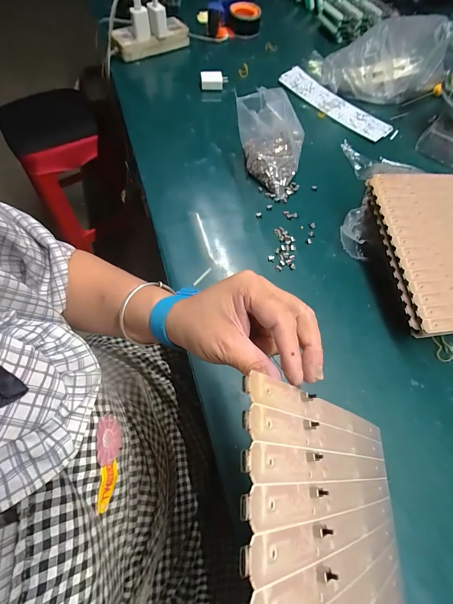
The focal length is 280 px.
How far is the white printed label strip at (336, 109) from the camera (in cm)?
65.3
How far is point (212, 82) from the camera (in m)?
0.641
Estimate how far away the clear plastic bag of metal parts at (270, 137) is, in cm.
49.6
